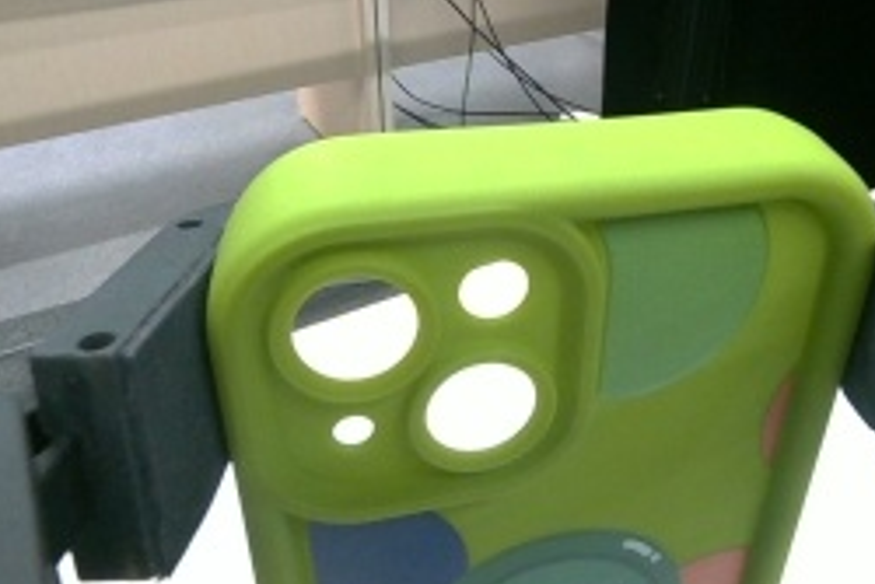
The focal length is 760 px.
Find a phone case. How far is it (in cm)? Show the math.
Position in the image: (533, 309)
Edges: (215, 358), (845, 358)
Apparent size = 845 - 215 = 630 px
True size ~ 7.2 cm
Distance from the camera = focal length * true size / apparent size = 760 * 7.2 / 630 = 8.7 cm
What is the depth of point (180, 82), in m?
1.54
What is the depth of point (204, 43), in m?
1.53
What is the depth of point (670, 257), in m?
0.08
